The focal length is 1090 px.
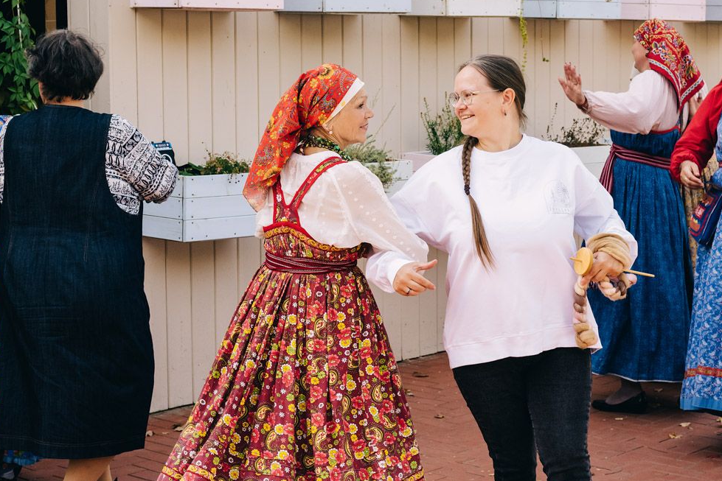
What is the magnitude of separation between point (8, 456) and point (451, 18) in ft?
13.9

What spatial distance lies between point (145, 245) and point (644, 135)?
283 centimetres

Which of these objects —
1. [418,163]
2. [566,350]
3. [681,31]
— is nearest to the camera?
[566,350]

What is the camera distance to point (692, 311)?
5.55 m

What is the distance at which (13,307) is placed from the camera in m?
4.15

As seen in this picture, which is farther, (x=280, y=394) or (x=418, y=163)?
(x=418, y=163)

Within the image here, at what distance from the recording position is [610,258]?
3300mm

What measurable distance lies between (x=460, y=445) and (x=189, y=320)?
1668 millimetres

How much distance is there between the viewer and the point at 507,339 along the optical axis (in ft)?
11.0

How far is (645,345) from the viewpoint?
239 inches

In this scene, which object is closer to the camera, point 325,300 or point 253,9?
point 325,300

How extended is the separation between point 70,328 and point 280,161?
1150 mm

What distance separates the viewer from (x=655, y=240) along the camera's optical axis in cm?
611

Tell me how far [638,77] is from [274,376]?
11.1 ft

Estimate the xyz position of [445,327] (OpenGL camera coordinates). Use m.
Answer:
(0.27, -0.28, -3.50)

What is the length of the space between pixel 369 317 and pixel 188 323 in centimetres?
266

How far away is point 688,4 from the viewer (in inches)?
338

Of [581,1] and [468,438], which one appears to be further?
[581,1]

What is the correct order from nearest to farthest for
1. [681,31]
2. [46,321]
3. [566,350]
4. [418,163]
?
[566,350]
[46,321]
[418,163]
[681,31]

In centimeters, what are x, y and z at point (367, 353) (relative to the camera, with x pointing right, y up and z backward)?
(2, -37, -355)

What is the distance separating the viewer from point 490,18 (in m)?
7.65

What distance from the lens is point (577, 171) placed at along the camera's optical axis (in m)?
3.48

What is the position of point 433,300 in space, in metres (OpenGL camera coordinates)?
(0.50, -0.41, -7.48)
